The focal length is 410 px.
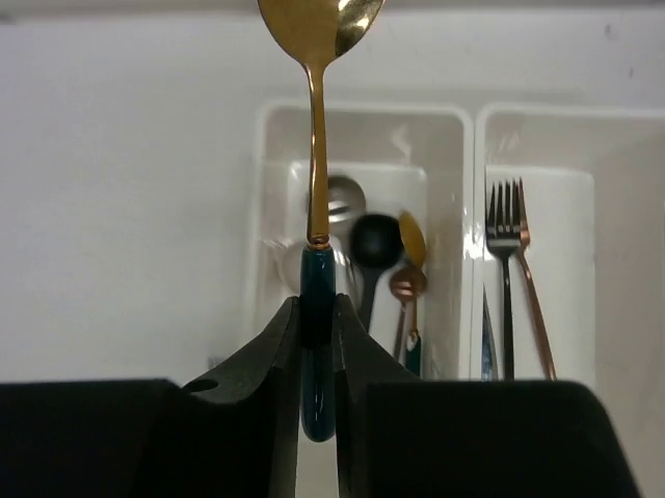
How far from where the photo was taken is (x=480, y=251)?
257 mm

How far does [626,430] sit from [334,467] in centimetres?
22.2

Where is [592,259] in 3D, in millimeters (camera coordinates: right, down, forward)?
(218, 7, 343)

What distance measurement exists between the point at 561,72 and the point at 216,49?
12.31 inches

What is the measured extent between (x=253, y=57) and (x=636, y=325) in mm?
383

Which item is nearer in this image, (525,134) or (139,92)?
(525,134)

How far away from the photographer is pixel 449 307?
275 mm

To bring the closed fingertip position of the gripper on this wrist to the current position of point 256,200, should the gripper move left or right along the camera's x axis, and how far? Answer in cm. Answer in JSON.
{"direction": "left", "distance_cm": 4.5}

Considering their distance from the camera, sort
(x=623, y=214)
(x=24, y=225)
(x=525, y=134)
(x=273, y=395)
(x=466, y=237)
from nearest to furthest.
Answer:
(x=273, y=395)
(x=466, y=237)
(x=525, y=134)
(x=623, y=214)
(x=24, y=225)

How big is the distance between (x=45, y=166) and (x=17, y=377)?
186 mm

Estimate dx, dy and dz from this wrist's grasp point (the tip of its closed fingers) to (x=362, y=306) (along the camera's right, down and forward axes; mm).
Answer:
(28, 26, 189)

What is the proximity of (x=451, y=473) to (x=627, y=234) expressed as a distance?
358 millimetres

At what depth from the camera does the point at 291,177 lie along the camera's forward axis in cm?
35.3

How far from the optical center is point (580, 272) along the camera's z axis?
1.124ft

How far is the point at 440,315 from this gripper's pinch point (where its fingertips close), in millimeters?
173

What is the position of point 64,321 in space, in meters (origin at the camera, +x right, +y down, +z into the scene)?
(-0.234, 0.060, 0.352)

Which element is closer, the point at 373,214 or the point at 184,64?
the point at 373,214

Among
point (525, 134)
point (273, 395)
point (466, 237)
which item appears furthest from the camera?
point (525, 134)

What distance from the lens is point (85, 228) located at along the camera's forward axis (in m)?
0.359

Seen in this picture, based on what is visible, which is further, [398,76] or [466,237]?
[398,76]

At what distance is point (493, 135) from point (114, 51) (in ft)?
1.121

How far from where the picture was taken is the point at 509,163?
1.134 ft

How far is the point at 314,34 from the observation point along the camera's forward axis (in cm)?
11.7

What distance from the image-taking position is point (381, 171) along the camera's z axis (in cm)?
35.3

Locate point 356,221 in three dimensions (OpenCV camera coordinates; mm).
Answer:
(18, -25, 331)

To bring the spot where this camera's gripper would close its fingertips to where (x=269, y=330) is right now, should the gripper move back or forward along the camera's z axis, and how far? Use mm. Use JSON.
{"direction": "back", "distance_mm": 42}

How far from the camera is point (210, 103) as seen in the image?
368 millimetres
